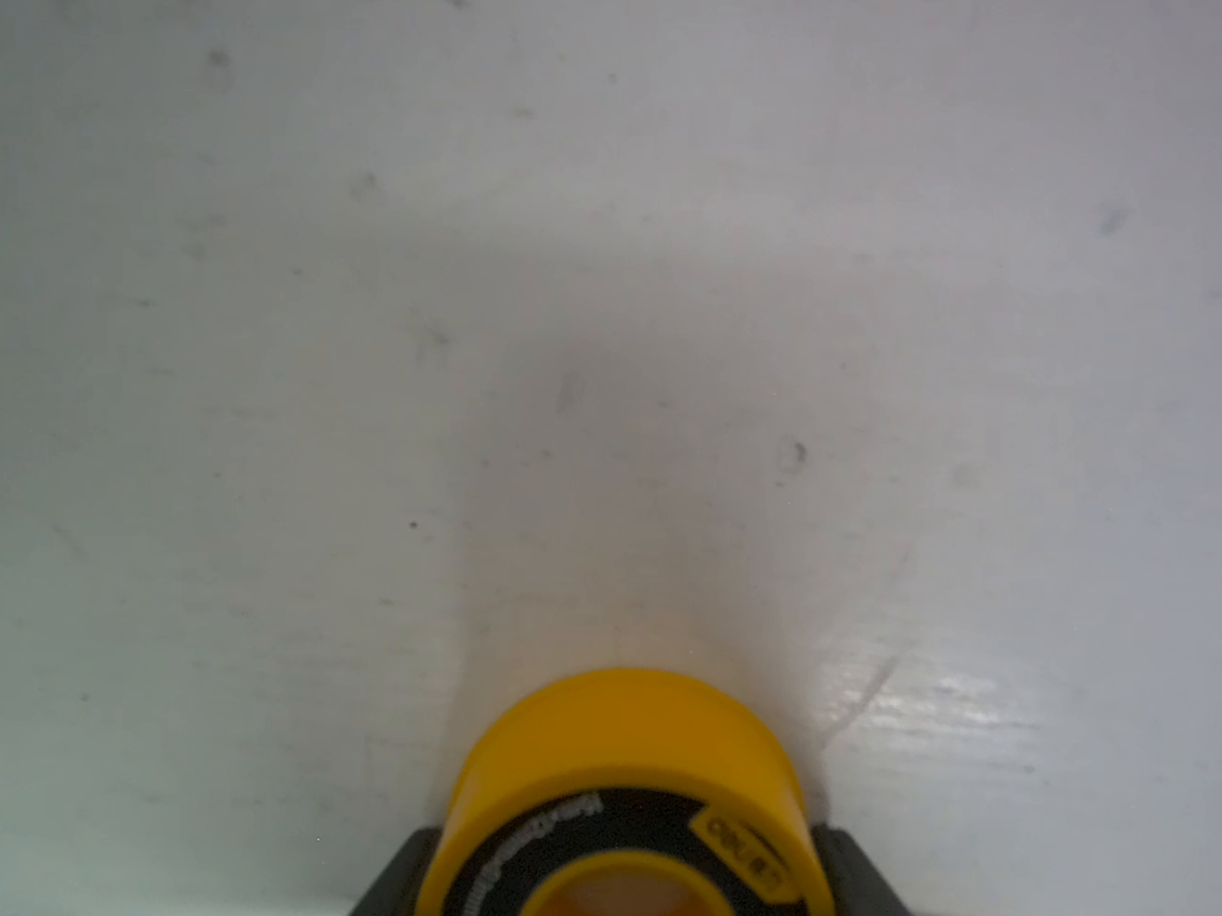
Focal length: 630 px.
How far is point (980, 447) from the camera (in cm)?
7.9
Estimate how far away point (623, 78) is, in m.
0.069
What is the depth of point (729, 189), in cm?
7.2
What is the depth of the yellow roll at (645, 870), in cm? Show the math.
Real span ≈ 4.7 cm
Opposite edges: (428, 870), (821, 870)
Span in the image = 821 - 428 = 393 px
Distance = focal length · real span / span in the image = 630 · 4.7 / 393 = 7.5 cm
